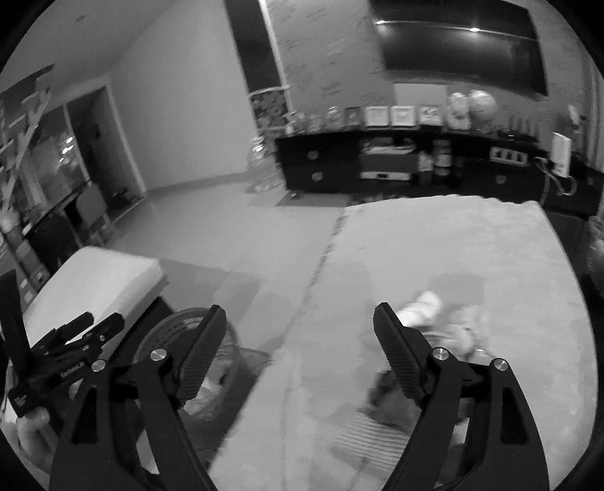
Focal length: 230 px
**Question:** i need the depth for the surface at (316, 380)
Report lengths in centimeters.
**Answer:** Approx. 24.2 centimetres.

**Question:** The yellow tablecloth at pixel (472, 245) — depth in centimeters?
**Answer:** Approx. 35.1 centimetres.

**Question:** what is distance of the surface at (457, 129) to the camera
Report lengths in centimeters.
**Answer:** Approx. 90.2 centimetres.

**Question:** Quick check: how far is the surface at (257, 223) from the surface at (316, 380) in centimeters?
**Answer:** Approx. 125.4 centimetres.

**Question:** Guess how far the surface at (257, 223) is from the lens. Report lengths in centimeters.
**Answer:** Approx. 142.4 centimetres.

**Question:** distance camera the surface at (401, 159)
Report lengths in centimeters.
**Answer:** Approx. 116.6 centimetres.

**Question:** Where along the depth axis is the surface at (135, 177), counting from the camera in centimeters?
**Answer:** Approx. 289.2 centimetres.

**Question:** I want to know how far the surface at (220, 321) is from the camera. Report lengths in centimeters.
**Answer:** Approx. 10.6 centimetres.

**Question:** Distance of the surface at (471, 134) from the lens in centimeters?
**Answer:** Approx. 85.1 centimetres.

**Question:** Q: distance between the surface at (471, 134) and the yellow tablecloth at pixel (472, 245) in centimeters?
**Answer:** Approx. 95.2 centimetres.

